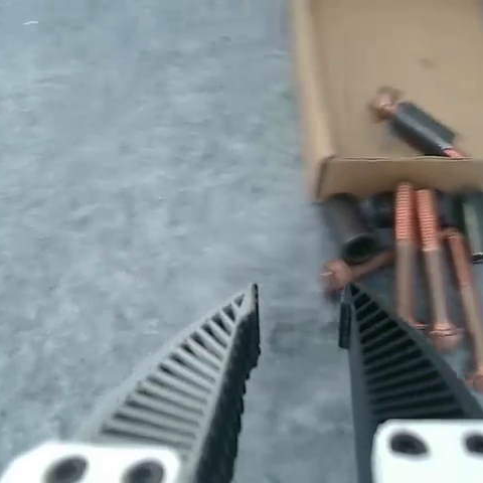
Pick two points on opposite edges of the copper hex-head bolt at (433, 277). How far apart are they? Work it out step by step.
Real size: about 7.6 cm
Endpoints: (417, 190), (448, 349)
Size in the image = sqrt((448 - 417)^2 + (349 - 190)^2) = 162 px
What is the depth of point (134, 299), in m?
0.193
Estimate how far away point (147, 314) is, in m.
0.191
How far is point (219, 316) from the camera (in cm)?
11.3
